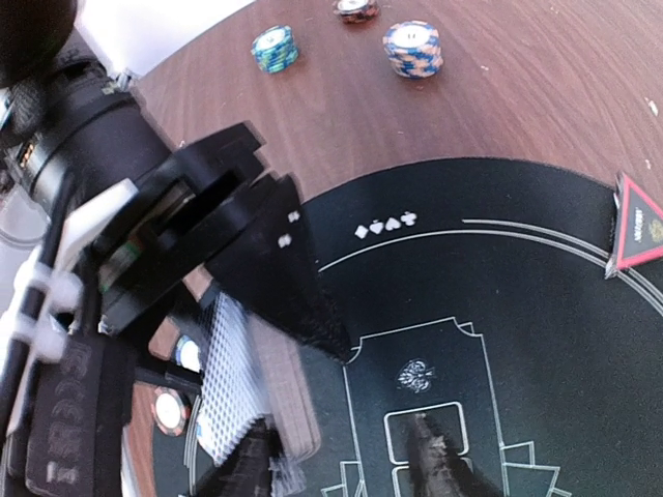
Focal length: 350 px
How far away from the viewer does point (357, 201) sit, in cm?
24.0 cm, roughly.

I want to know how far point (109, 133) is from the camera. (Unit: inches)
Depth: 3.7 in.

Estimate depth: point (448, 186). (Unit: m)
About 0.219 m.

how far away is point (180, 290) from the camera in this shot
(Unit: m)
I'd estimate 0.159 m.

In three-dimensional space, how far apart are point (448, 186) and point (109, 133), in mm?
Close to 193 mm.

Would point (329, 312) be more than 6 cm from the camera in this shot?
Yes

